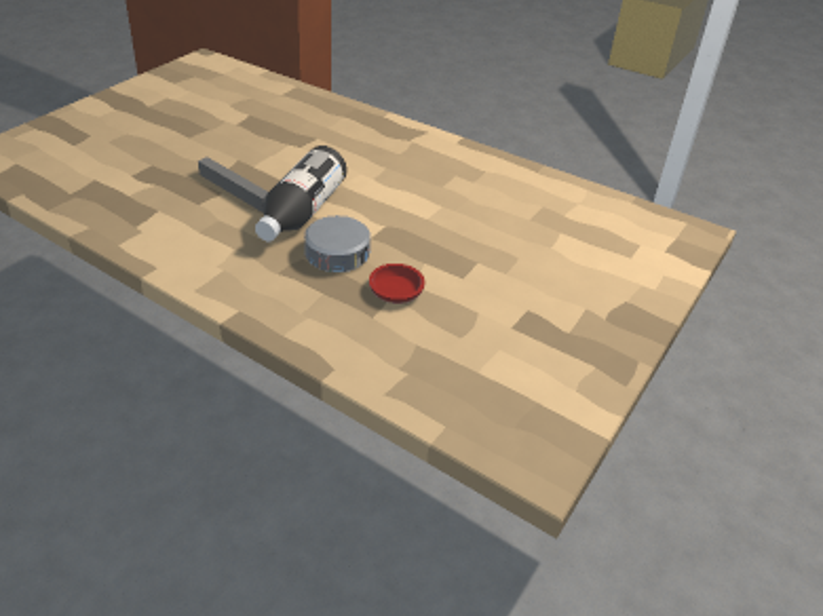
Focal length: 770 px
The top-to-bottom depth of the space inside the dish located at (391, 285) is 1.2 cm.
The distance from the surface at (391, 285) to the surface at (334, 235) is 10.0 cm.
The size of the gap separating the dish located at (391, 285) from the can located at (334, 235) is 2.7 cm.
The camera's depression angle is 41°.
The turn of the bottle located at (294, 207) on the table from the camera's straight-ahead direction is 18°.
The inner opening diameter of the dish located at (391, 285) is 5.9 cm.
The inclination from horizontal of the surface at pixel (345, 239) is 2°.
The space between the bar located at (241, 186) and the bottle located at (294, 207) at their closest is 1.0 cm.
